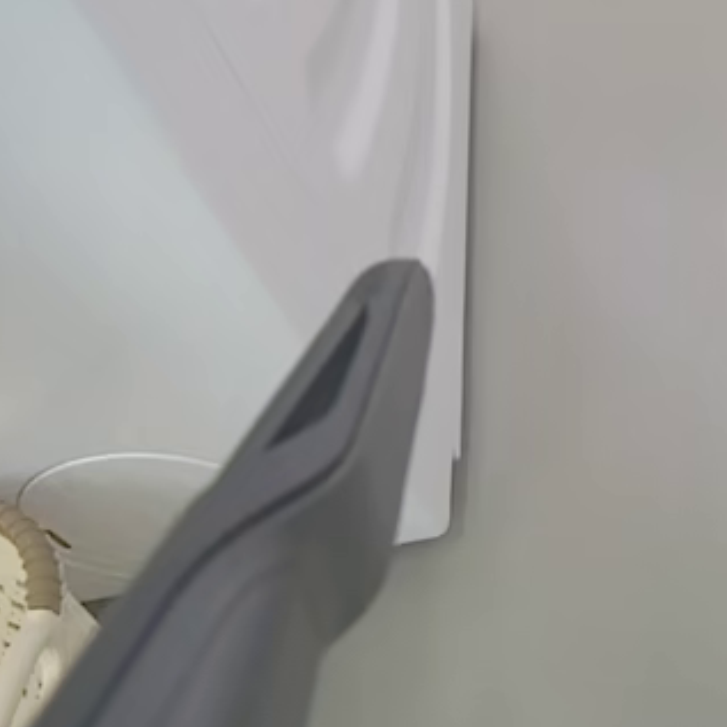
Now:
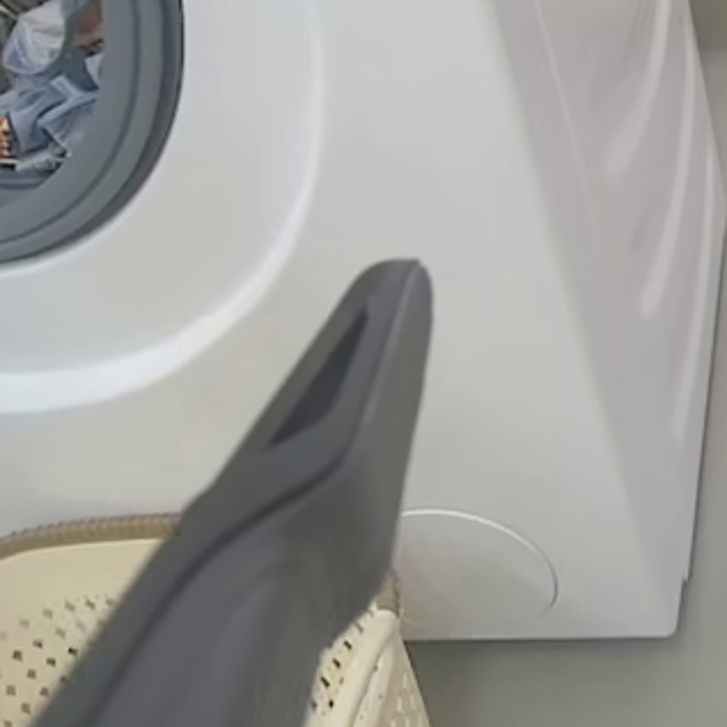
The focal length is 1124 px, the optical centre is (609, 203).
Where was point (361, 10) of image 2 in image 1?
out of view
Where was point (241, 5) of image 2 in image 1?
out of view
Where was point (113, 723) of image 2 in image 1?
on the gripper
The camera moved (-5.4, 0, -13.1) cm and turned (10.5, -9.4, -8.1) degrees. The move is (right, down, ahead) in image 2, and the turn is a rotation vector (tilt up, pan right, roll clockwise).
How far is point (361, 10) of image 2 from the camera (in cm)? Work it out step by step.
Same point in image 1: out of view, so can't triangulate
Depth by eye ≈ 42.6 cm
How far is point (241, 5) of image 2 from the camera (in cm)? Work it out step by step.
Same point in image 1: out of view, so can't triangulate
Depth by eye ≈ 45.6 cm
